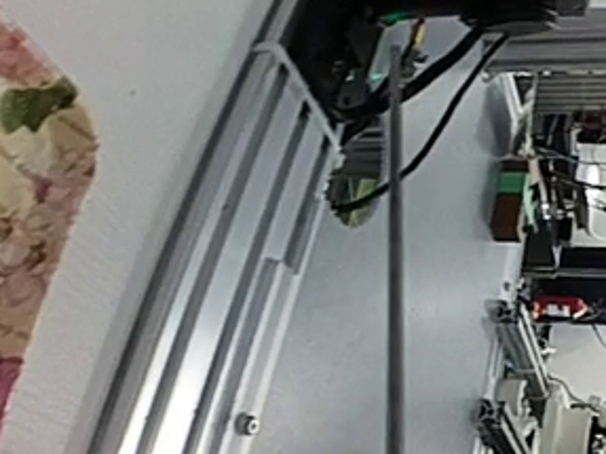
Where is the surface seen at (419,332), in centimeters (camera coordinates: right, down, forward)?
(9.0, 8.3, 55.5)

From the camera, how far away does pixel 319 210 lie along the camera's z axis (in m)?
0.399

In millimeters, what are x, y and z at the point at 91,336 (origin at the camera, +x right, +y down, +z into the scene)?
(-83, 43, 273)

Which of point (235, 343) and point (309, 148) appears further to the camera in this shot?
point (309, 148)

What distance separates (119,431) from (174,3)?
0.597 ft

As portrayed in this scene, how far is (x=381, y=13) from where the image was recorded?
0.427 metres

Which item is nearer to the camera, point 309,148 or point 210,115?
point 210,115

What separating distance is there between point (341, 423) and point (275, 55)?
0.225 metres

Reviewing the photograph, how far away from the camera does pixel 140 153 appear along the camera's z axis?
0.295 metres

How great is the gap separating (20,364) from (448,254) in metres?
0.450

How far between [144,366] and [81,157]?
90 millimetres

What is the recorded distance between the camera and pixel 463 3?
1.293 ft

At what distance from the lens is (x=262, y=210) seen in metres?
0.357

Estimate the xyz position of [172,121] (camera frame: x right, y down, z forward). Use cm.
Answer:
(-5.8, -4.6, 31.1)

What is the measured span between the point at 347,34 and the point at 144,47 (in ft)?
0.500

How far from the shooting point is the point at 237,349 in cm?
33.9

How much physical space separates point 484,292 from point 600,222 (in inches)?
105.29

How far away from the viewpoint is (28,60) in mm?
222

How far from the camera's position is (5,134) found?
0.752 ft

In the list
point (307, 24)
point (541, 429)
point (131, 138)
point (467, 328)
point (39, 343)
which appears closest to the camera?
point (39, 343)

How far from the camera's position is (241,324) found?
34.3cm

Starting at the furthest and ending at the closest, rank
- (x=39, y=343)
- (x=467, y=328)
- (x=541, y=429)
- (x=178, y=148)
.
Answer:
1. (x=541, y=429)
2. (x=467, y=328)
3. (x=178, y=148)
4. (x=39, y=343)

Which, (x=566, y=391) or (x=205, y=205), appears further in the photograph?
(x=566, y=391)
